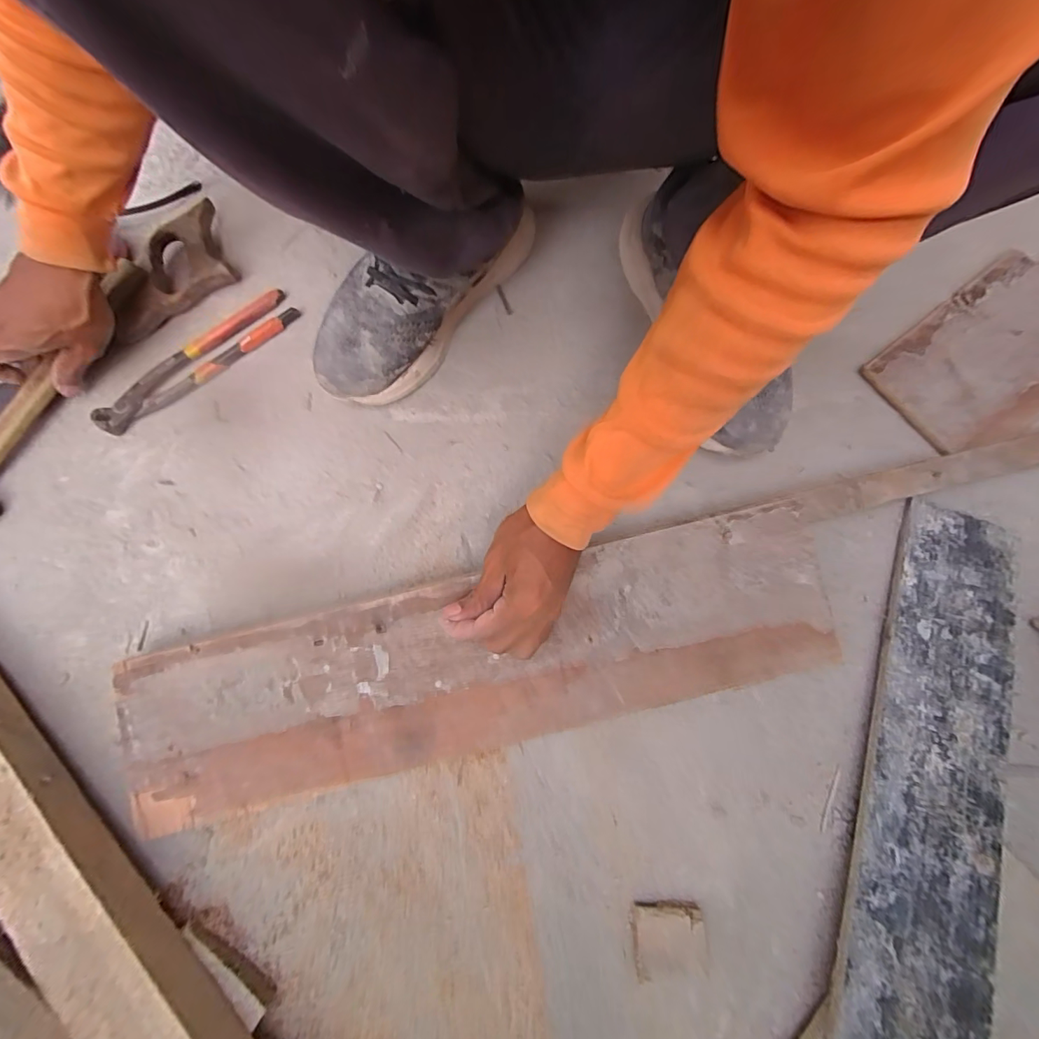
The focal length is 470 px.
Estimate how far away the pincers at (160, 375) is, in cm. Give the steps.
Edges: (93, 423), (286, 295)
True size ~ 23.4 cm
Size in pixels = sqrt((286 - 93)**2 + (423 - 295)**2) = 232 px
Depth = focal length * true size / size in pixels = 470 * 23.4 / 232 = 47.4 cm
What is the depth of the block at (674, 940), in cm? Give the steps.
Edges: (669, 899), (669, 975)
True size ~ 5.7 cm
Size in pixels = 975 - 899 = 76 px
Depth = focal length * true size / size in pixels = 470 * 5.7 / 76 = 35.2 cm
